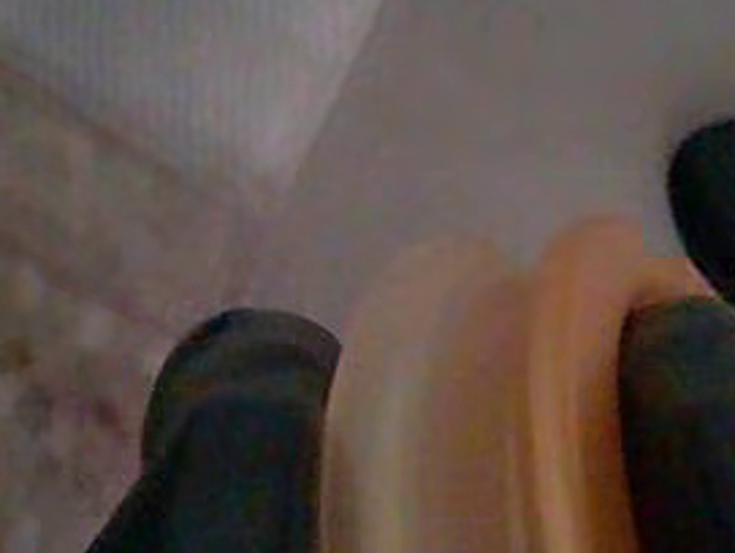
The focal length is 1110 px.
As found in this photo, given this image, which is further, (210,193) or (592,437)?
(210,193)

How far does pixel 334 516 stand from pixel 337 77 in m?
0.570

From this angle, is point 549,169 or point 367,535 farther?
point 549,169

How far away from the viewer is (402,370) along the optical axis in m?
0.080

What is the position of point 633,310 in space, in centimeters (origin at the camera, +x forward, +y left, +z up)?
(9.2, -2.2, -0.3)

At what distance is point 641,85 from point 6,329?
1.415ft

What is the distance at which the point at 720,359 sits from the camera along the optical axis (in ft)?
0.251

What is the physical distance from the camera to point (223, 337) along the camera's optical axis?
0.086 m

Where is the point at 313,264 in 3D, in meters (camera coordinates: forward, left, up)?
(0.656, 0.031, 0.007)

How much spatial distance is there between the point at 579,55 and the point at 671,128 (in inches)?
2.47

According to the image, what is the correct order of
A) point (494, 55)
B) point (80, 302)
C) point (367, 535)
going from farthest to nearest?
point (80, 302)
point (494, 55)
point (367, 535)

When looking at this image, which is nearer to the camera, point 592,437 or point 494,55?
point 592,437

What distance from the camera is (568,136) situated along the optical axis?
1.970ft

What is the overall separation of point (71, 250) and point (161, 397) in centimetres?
64.5

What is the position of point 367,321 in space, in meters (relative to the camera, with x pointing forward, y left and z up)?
(0.088, 0.000, -0.004)

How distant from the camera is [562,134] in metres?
0.601

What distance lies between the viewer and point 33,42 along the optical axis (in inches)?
26.81

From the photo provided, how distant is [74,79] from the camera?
67.8cm

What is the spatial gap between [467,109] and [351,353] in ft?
1.769

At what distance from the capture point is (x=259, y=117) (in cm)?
64.6

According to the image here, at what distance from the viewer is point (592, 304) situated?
0.087m

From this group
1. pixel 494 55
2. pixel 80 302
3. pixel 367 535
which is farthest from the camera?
pixel 80 302
